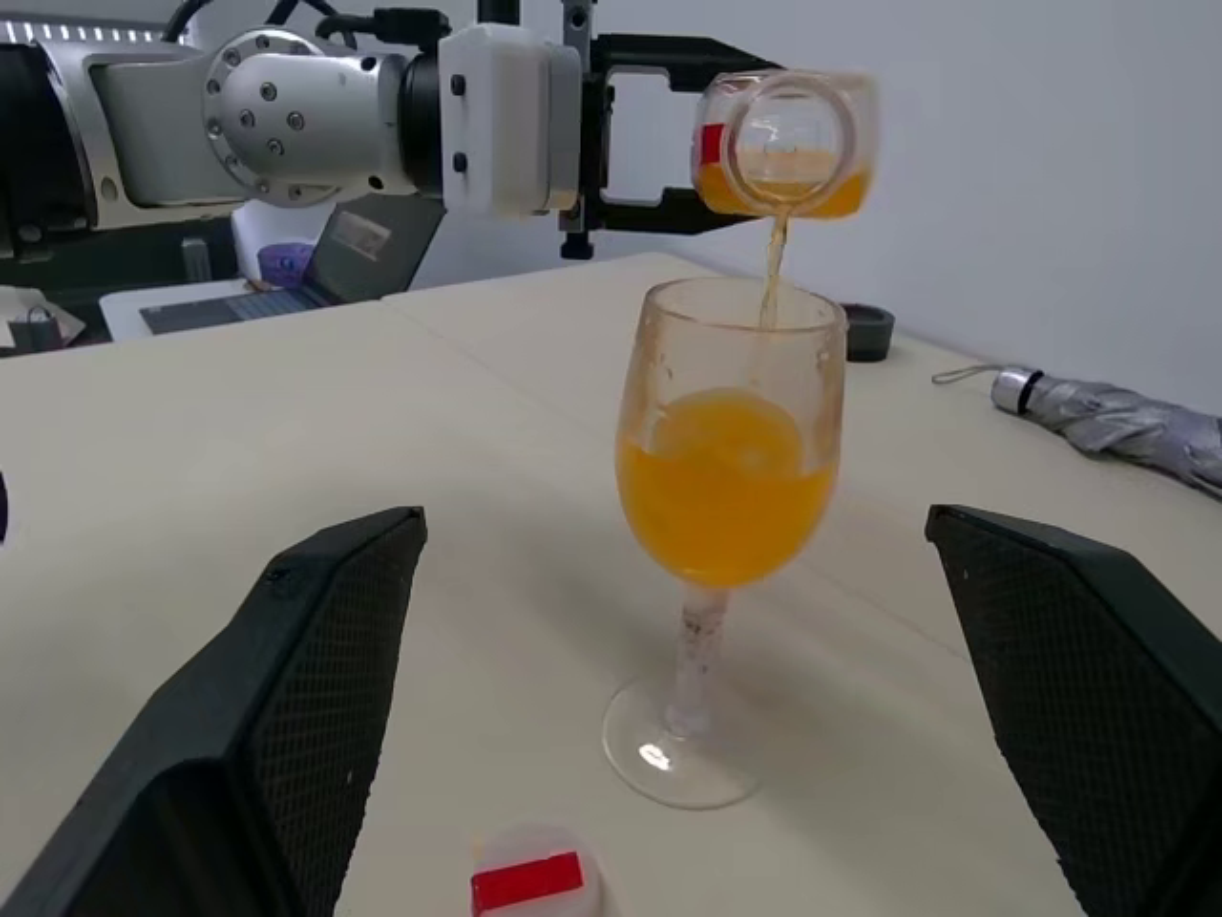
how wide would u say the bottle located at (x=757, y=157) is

For the bottle located at (x=757, y=157), the width is 4.0 centimeters.

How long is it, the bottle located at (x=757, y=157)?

Along its longest axis, the bottle located at (x=757, y=157) measures 5.6 centimeters.

